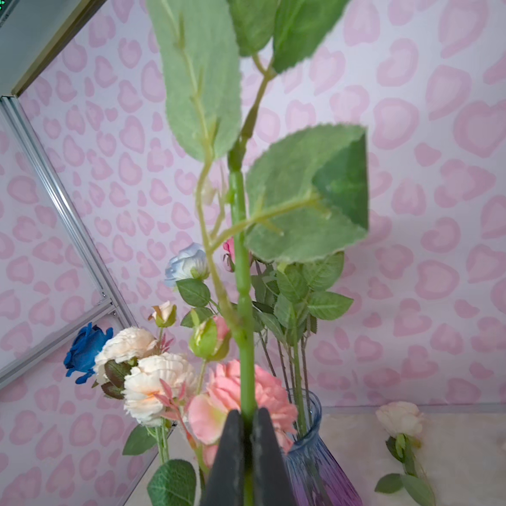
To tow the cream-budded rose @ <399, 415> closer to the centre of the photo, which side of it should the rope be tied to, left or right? left
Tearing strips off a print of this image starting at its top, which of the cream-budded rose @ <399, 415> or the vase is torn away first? the cream-budded rose
